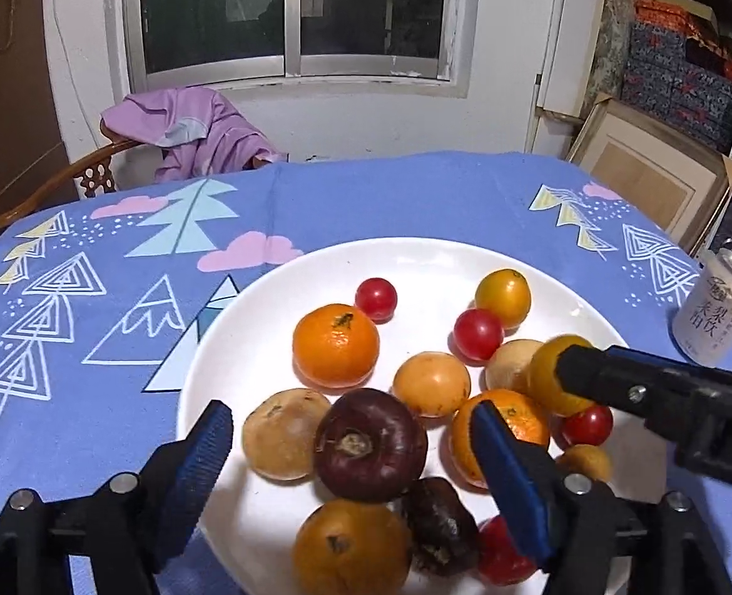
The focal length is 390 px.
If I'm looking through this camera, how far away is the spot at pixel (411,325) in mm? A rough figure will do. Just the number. 248
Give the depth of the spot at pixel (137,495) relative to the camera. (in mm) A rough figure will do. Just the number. 65
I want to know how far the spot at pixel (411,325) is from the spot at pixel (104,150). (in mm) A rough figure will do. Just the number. 963
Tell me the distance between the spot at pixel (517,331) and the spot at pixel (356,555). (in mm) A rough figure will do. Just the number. 185
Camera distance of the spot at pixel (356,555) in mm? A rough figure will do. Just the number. 107
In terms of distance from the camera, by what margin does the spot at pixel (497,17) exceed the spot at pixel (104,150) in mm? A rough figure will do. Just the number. 225
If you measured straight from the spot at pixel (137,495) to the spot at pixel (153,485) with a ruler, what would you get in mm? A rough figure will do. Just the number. 5
